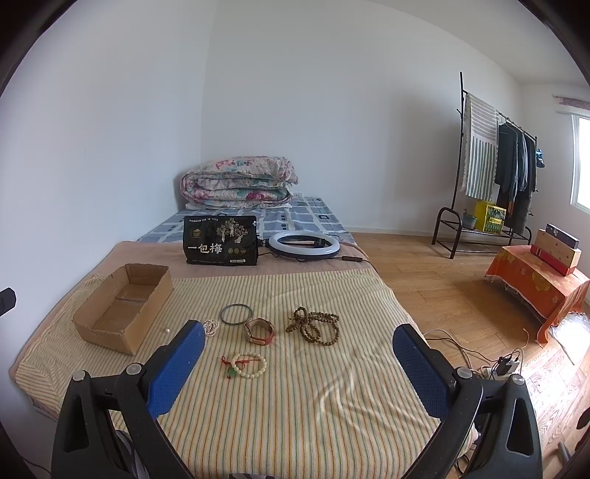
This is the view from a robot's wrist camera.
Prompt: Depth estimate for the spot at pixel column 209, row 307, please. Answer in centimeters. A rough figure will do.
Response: 49

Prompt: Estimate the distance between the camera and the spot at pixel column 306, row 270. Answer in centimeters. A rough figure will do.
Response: 67

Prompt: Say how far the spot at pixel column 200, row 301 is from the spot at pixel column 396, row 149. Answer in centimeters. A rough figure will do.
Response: 195

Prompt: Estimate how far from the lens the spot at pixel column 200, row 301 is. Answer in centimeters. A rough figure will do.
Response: 50

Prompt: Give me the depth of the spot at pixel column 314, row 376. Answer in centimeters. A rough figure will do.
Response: 34

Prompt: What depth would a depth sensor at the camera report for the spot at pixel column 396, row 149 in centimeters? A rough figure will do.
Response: 170

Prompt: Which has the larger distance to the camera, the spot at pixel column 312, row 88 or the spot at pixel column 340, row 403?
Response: spot at pixel column 312, row 88

